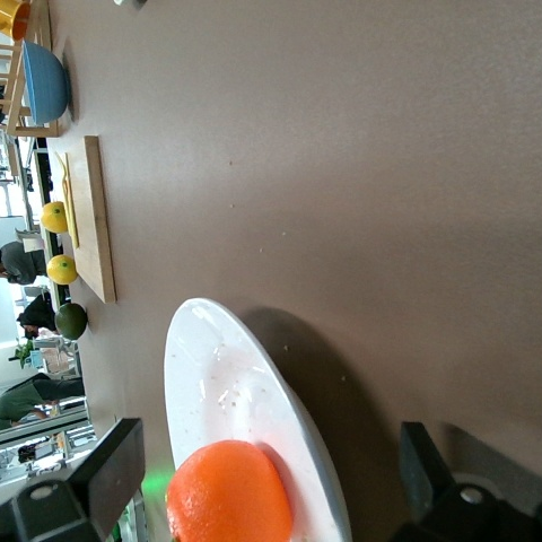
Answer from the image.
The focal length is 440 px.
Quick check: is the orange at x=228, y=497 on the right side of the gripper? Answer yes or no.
No.
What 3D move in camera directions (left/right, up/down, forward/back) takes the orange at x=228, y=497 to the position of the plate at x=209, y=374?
2.7 centimeters to the left / 4.3 centimeters up / 8.0 centimeters forward.
